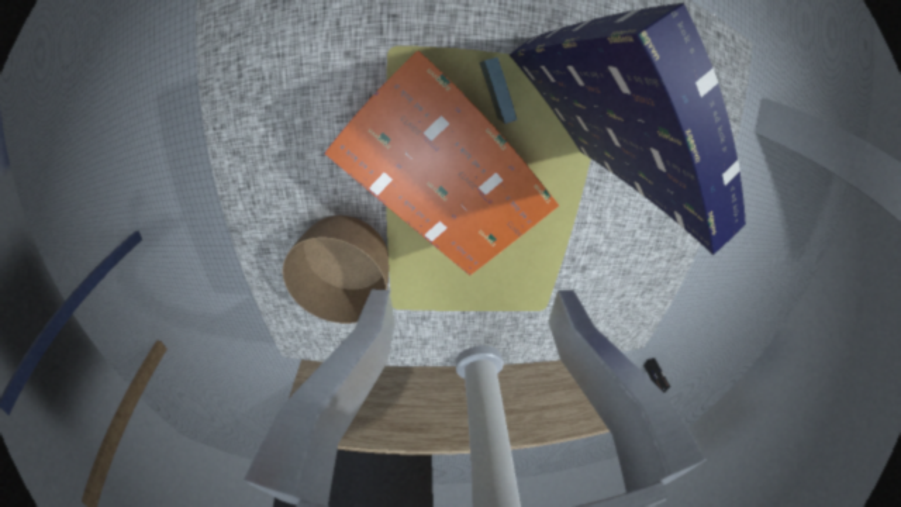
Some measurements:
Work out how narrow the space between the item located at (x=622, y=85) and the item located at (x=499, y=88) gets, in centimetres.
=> about 2cm
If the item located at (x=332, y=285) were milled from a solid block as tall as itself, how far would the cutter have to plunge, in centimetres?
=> about 6cm
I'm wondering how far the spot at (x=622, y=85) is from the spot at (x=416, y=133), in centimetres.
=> about 17cm
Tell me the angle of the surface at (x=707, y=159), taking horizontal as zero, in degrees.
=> about 0 degrees
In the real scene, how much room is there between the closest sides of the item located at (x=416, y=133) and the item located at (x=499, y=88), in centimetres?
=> about 1cm
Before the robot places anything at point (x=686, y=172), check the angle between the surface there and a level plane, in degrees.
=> about 90 degrees
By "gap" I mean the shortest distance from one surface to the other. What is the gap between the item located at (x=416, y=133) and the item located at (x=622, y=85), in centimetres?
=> about 7cm
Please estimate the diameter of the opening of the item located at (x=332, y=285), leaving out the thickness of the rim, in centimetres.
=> about 13cm
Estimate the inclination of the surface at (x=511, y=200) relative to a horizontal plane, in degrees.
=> about 0 degrees
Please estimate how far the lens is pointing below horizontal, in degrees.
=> about 56 degrees
